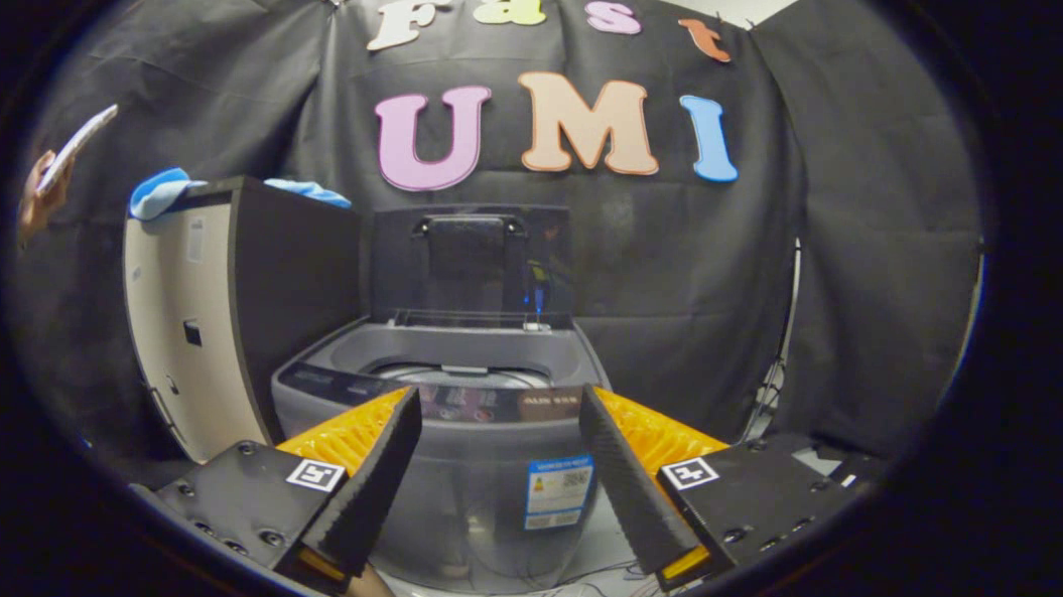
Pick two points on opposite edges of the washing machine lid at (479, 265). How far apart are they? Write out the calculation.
Physical size ~ 40.2 cm
Opposite edges: (371, 264), (571, 267)
Size in pixels = sqrt((571 - 371)**2 + (267 - 264)**2) = 200 px
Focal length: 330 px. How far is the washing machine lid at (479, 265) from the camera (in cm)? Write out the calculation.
Distance = focal length * physical size / size in pixels = 330 * 40.2 / 200 = 66.3 cm
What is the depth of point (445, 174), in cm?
75.3
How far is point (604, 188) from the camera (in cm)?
75.9
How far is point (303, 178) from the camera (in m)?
0.80
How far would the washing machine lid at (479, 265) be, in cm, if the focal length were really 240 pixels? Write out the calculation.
Distance = focal length * physical size / size in pixels = 240 * 40.2 / 200 = 48.2 cm
